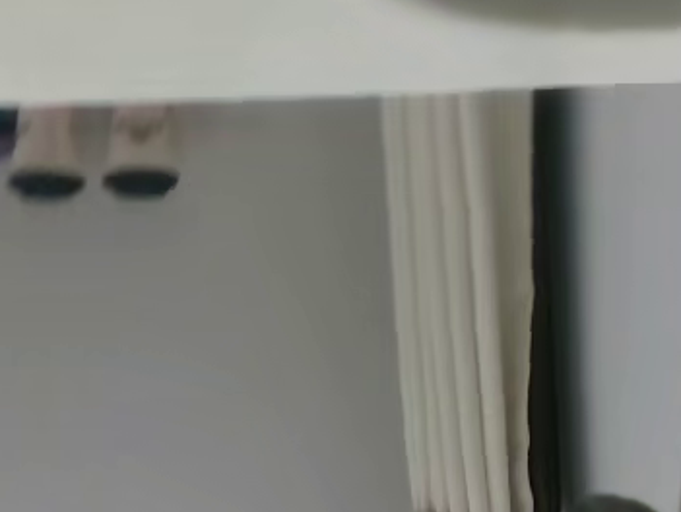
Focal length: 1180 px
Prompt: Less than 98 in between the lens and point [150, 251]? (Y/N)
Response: Y.

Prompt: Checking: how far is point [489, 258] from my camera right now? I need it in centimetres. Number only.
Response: 110.1

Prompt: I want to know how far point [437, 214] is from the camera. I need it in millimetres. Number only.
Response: 1143

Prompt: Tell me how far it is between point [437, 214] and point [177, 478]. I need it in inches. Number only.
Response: 18.9

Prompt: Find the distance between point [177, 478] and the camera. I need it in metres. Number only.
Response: 1.385

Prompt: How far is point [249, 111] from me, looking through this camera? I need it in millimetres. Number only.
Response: 1406

